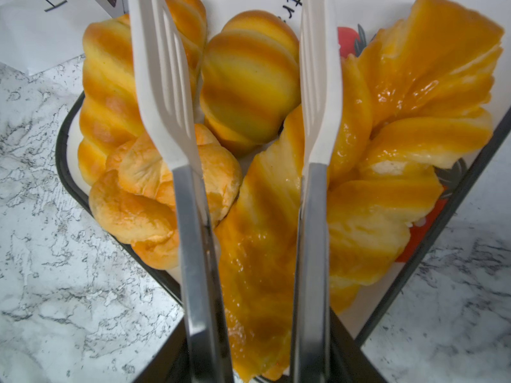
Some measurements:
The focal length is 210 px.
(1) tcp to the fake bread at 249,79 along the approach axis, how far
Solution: 0.072 metres or so.
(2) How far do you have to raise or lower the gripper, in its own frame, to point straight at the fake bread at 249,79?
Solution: Move 0.082 metres up.
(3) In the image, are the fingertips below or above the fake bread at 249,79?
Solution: In the image, the fingertips are below the fake bread at 249,79.
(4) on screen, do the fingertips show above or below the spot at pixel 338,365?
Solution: The fingertips appear above the spot at pixel 338,365 in the shot.
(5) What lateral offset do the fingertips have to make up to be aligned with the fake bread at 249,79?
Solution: Estimate: 0.005 metres to the left.
